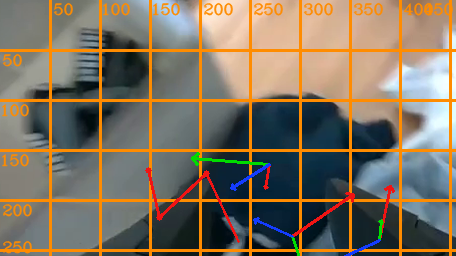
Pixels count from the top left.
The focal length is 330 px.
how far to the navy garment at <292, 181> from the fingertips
0.187 m
